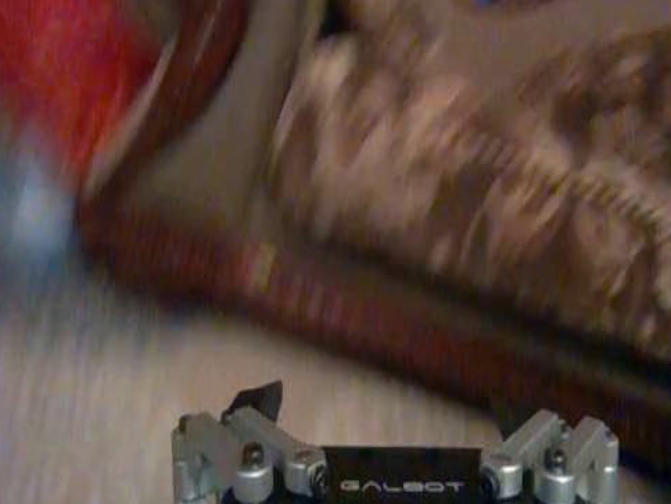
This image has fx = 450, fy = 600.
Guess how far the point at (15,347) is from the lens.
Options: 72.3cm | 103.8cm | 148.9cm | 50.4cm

72.3cm

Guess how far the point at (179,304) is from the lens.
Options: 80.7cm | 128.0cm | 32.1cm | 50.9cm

80.7cm

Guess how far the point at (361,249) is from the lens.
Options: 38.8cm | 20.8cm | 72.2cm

72.2cm

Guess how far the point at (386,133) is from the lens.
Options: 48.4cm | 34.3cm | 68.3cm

68.3cm

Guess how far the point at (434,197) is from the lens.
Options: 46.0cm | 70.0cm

70.0cm

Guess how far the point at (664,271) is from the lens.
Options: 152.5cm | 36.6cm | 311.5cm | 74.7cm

74.7cm

